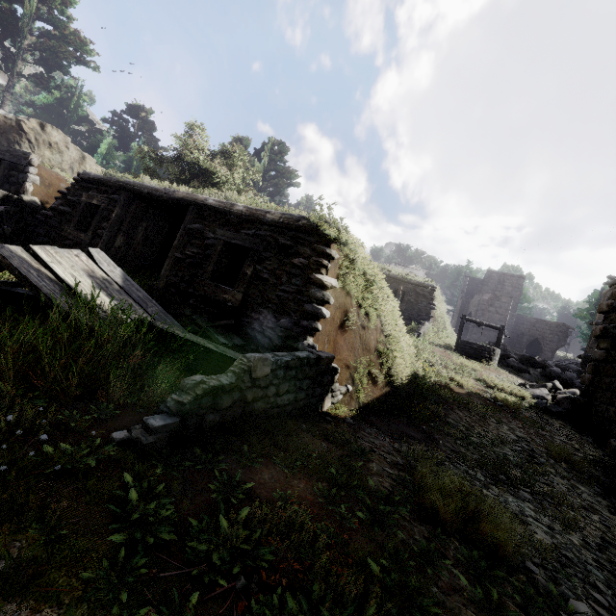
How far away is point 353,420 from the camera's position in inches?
193

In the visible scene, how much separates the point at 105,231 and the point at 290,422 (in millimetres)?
7428

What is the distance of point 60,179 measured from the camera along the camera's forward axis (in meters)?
10.4

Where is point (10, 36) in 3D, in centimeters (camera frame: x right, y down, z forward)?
(-2394, -2185, 2475)

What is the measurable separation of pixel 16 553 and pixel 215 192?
288 inches

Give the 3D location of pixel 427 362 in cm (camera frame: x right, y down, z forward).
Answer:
(439, 199, 1127)

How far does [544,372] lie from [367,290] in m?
14.1

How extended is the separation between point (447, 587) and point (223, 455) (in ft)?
6.30

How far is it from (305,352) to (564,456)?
6.76m

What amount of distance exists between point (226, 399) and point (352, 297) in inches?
146

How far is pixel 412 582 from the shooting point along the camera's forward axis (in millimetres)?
1964

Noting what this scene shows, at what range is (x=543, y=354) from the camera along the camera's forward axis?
35.9 m

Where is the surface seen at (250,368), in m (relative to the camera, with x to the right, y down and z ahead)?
(-0.58, 0.61, 3.14)

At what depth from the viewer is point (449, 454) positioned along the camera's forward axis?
516cm

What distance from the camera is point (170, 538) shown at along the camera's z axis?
1678 millimetres

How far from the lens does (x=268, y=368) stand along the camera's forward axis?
3.31 meters

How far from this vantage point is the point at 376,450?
4.13 metres

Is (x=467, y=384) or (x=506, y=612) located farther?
(x=467, y=384)

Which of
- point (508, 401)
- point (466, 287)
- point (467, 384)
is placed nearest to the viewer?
point (508, 401)

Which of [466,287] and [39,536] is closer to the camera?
[39,536]

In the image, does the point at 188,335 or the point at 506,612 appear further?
the point at 188,335

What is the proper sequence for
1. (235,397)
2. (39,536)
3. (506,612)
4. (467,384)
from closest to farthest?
(39,536)
(506,612)
(235,397)
(467,384)

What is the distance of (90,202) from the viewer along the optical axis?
8.58 m
